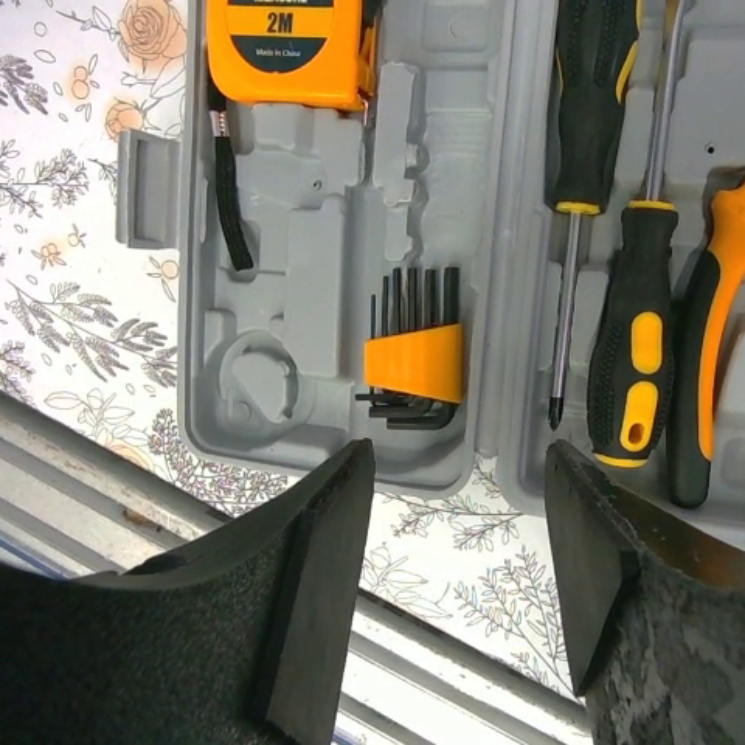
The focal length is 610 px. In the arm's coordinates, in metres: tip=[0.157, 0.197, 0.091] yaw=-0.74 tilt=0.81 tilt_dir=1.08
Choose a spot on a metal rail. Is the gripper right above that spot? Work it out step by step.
Metal rail: at (51, 498)
Going straight down, the gripper lands at: (504, 416)
Gap right in the picture ≈ -0.226 m
Gap up in the picture ≈ -0.052 m
Picture right, in the arm's axes = (cos(yaw), sin(yaw)) = (cos(-0.74), sin(-0.74)) = (0.738, -0.674)
Picture up, in the arm's axes = (-sin(yaw), cos(yaw)) = (0.674, 0.738)
Move = gap right × picture right + gap up × picture up = -0.226 × (0.738, -0.674) + (-0.052) × (0.674, 0.738) = (-0.202, 0.114) m
Goal = tip + move = (0.157, 0.197) + (-0.202, 0.114) = (-0.045, 0.311) m
Distance to move = √((-0.202)² + 0.114²) = 0.232 m
Lined up (within 0.02 m)? 0.232 ≥ 0.02, so no
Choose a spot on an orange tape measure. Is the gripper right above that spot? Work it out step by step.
Orange tape measure: at (287, 47)
Going straight down, the gripper lands at: (504, 416)
Gap right in the picture ≈ -0.074 m
Gap up in the picture ≈ 0.127 m
Picture right, in the arm's axes = (cos(yaw), sin(yaw)) = (cos(-0.74), sin(-0.74)) = (0.738, -0.674)
Picture up, in the arm's axes = (-sin(yaw), cos(yaw)) = (0.674, 0.738)
Move = gap right × picture right + gap up × picture up = -0.074 × (0.738, -0.674) + 0.127 × (0.674, 0.738) = (0.031, 0.144) m
Goal = tip + move = (0.157, 0.197) + (0.031, 0.144) = (0.188, 0.341) m
Distance to move = √(0.031² + 0.144²) = 0.147 m
Lined up (within 0.02 m)? 0.147 ≥ 0.02, so no
